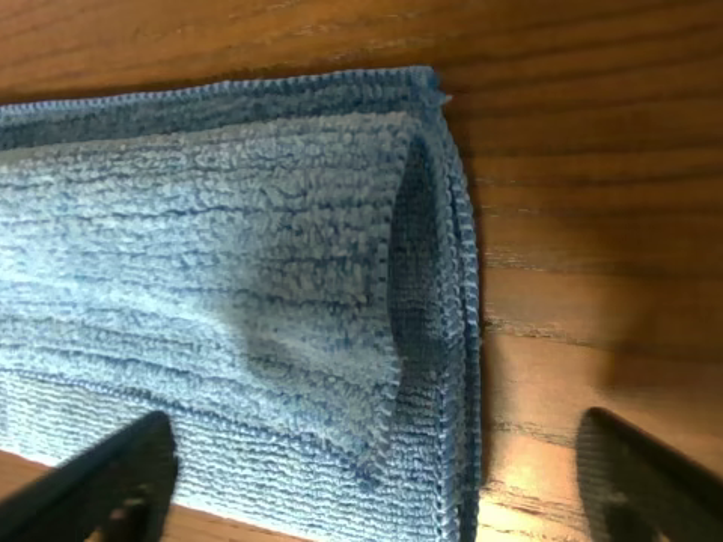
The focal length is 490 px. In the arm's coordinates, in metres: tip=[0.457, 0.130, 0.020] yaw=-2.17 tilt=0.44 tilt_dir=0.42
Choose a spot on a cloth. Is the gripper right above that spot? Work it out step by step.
Cloth: at (187, 253)
Going straight down, the gripper lands at: (393, 414)
Error right in the picture ≈ -0.048 m
Error up in the picture ≈ 0.034 m
Picture right, in the arm's axes = (cos(yaw), sin(yaw)) = (cos(-2.17), sin(-2.17)) = (-0.564, -0.826)
Picture up, in the arm's axes = (-sin(yaw), cos(yaw)) = (0.826, -0.564)
Move = error right · picture right + error up · picture up = -0.048 · (-0.564, -0.826) + 0.034 · (0.826, -0.564) = (0.055, 0.020) m
Goal = tip + move = (0.457, 0.130) + (0.055, 0.020) = (0.512, 0.150) m
Distance to move = √(0.055² + 0.020²) = 0.059 m
Lined up (within 0.02 m)? 0.059 ≥ 0.02, so no
